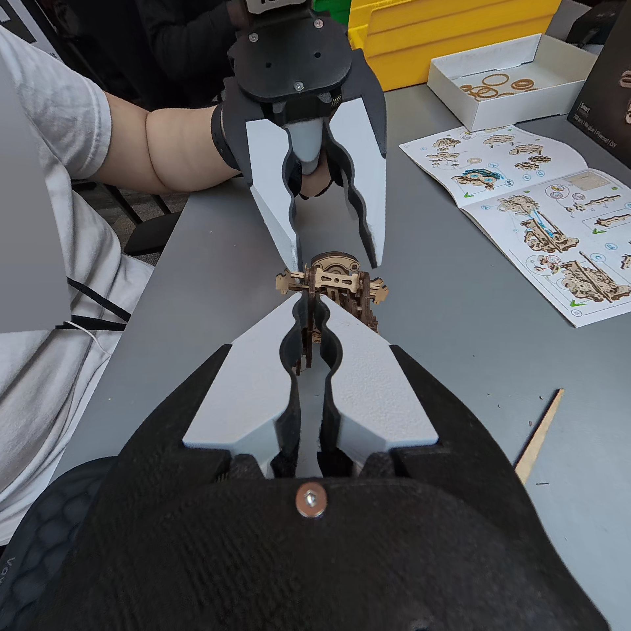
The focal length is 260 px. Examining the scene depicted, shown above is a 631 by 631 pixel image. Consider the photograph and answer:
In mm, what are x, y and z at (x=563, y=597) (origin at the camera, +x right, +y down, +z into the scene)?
(39, 45, 42)

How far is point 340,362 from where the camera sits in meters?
0.087

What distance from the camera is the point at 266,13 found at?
15.7 centimetres

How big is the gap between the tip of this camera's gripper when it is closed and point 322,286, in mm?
7

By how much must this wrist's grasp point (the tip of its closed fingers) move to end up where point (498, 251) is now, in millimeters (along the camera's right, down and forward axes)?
(166, -44, 85)

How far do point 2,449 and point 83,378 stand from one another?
67 millimetres

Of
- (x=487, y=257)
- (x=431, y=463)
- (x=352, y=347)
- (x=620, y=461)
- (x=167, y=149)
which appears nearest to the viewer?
(x=431, y=463)

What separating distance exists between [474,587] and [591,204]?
341mm

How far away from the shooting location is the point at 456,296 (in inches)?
8.65

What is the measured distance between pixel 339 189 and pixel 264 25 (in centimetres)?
18.0

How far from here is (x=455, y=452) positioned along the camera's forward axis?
0.203 feet

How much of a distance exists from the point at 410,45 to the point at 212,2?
1.969 ft

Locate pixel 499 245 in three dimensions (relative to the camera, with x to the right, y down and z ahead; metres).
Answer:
(0.165, -0.062, 0.238)

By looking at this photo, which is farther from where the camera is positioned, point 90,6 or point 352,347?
point 90,6

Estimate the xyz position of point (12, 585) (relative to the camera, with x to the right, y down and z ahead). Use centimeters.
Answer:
(-16.5, 14.7, 14.4)

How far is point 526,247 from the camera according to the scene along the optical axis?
232mm

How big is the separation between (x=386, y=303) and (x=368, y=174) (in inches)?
4.14

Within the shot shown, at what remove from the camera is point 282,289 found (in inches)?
6.62

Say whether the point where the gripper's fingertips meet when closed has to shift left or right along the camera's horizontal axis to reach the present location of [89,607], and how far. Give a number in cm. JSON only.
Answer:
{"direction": "left", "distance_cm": 3.1}

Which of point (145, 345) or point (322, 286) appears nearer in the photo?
point (322, 286)

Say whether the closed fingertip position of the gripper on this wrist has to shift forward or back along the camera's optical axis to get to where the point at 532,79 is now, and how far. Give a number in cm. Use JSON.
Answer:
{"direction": "forward", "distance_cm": 24.5}

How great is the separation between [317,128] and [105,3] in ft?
3.266

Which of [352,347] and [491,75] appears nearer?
[352,347]

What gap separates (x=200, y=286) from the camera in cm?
27.4

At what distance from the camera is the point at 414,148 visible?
0.349m

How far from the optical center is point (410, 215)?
0.281 metres

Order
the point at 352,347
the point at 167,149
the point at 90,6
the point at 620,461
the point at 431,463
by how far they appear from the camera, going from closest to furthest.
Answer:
1. the point at 431,463
2. the point at 352,347
3. the point at 620,461
4. the point at 167,149
5. the point at 90,6
